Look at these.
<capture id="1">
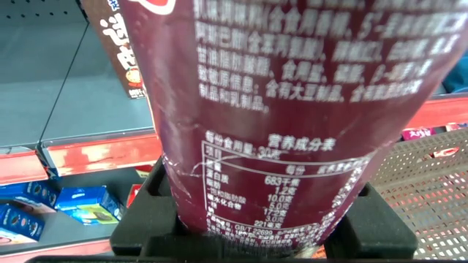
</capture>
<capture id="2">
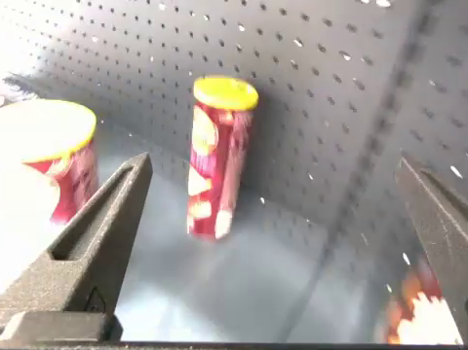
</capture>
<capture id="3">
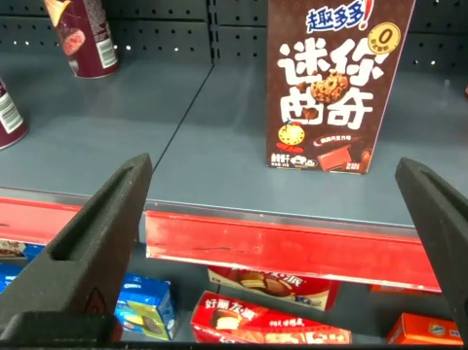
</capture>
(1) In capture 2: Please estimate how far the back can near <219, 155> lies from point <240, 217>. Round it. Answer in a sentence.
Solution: In the real scene, the back can near <219, 155> and point <240, 217> are separated by 0.15 metres, point to point.
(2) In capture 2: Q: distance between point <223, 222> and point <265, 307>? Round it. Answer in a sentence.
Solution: Point <223, 222> and point <265, 307> are 0.12 metres apart.
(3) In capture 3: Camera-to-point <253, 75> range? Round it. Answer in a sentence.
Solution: The camera's distance to point <253, 75> comes out to 0.41 metres.
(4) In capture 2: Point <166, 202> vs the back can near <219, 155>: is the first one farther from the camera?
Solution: Yes.
